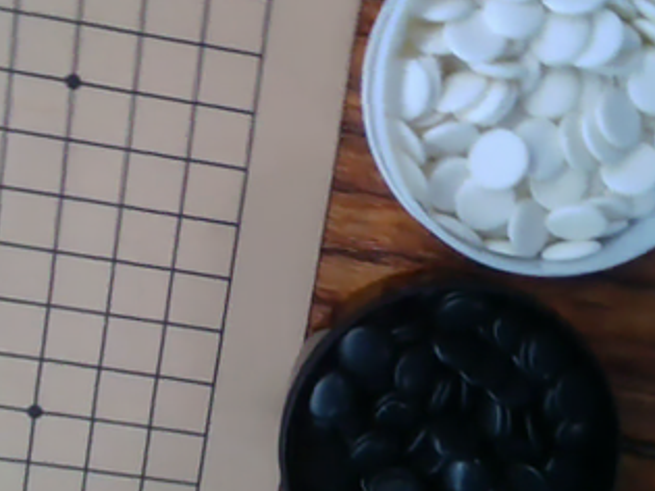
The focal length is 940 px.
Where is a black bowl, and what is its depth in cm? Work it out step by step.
Location: (483, 425)
Edge pixels: (299, 370), (618, 457)
Apparent size = sqrt((618 - 299)^2 + (457 - 370)^2) = 331 px
True size: about 12.5 cm
Depth = focal length * true size / apparent size = 940 * 12.5 / 331 = 35.5 cm
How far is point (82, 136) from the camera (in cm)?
36.7
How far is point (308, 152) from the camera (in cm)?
37.2
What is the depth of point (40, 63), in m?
0.361
